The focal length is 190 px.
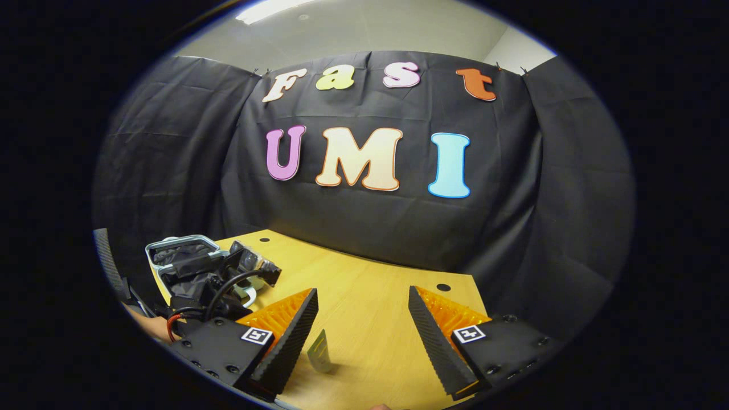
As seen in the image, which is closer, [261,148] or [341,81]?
[341,81]

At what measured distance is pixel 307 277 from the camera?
57.2cm

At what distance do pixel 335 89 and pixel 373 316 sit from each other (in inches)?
44.64

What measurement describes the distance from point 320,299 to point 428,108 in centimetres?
93.5

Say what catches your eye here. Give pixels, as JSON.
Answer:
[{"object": "pale tube", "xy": [320, 352]}, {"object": "suitcase", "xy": [179, 250]}]

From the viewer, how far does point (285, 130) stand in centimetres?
84.1

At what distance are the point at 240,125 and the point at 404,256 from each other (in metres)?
1.40

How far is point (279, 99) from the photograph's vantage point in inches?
33.74

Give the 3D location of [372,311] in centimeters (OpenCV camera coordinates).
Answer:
(1.9, 32.3, 43.5)

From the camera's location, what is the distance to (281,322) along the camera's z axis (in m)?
0.09

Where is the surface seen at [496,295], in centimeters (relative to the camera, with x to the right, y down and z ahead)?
(66.7, 49.4, 64.1)

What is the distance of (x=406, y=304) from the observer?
0.47 m

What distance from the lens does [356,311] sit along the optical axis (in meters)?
0.43

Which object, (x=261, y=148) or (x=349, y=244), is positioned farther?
(x=261, y=148)

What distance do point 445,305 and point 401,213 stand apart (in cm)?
62.4

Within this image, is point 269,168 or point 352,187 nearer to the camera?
point 352,187

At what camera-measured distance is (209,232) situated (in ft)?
2.87

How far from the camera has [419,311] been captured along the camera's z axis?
4.65 inches
